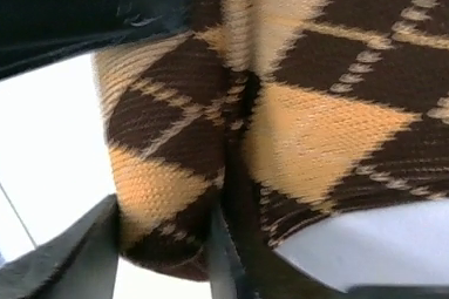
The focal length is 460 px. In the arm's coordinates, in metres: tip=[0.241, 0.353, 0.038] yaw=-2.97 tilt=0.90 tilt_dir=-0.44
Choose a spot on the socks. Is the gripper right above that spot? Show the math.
Socks: at (195, 188)
Where the gripper would land: (212, 184)
Offset right in the picture: about 0.021 m (measured in the arm's xy plane; from this camera angle, the point appears left of the landing spot)
Offset up in the picture: about 0.017 m
Picture right, in the arm's axes = (cos(yaw), sin(yaw)) = (cos(-2.97), sin(-2.97)) = (-0.985, -0.171)
Picture up, in the arm's axes = (-sin(yaw), cos(yaw)) = (0.171, -0.985)
Move = offset right * picture right + offset up * picture up = 0.021 * (-0.985, -0.171) + 0.017 * (0.171, -0.985) = (-0.018, -0.020) m
Target = tip + move = (0.241, 0.353) + (-0.018, -0.020) = (0.223, 0.333) m
Distance to move = sqrt((-0.018)^2 + (-0.020)^2) = 0.027 m
Lined up (within 0.02 m)? 0.027 >= 0.02, so no
